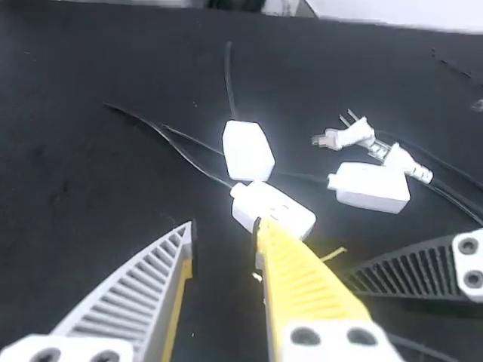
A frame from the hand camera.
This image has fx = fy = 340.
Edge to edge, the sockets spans 1.3 in.
